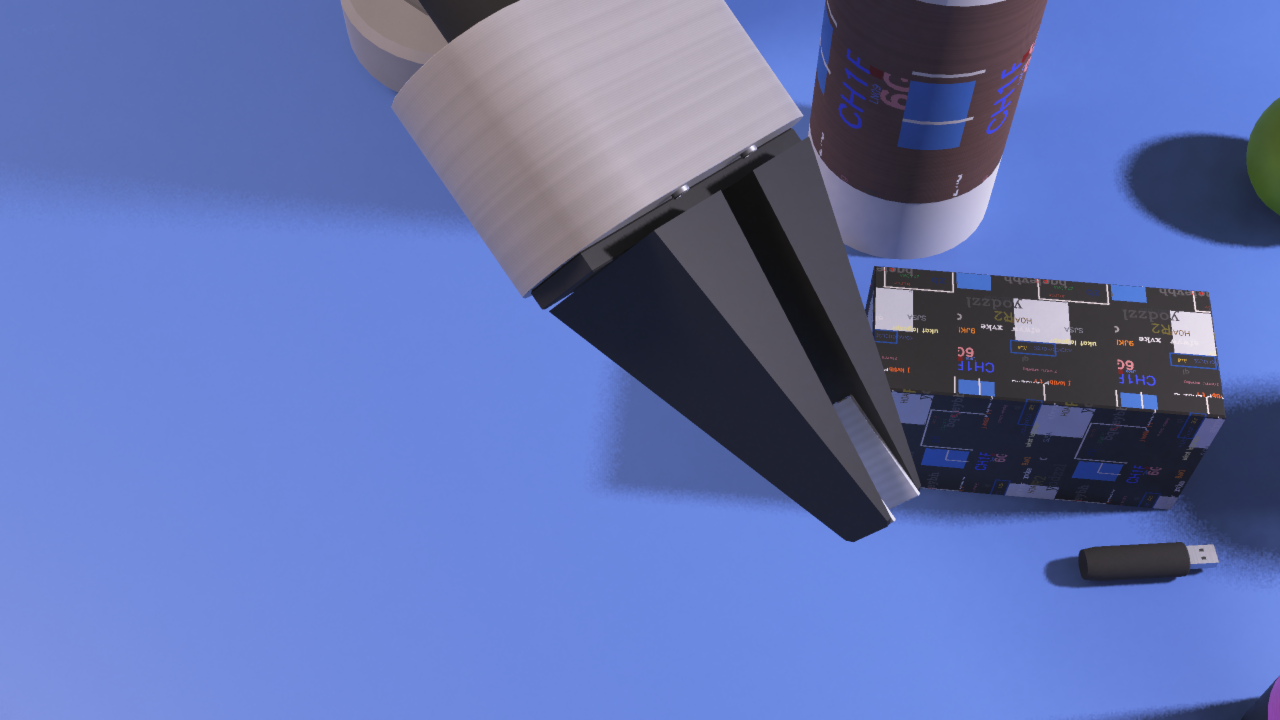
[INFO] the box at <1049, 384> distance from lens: 57 cm.
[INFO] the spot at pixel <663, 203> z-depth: 40 cm.
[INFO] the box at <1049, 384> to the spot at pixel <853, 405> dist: 18 cm.
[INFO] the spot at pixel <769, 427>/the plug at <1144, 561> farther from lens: The plug at <1144, 561>.
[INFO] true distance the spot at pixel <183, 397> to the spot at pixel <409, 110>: 32 cm.
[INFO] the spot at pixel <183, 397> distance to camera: 66 cm.
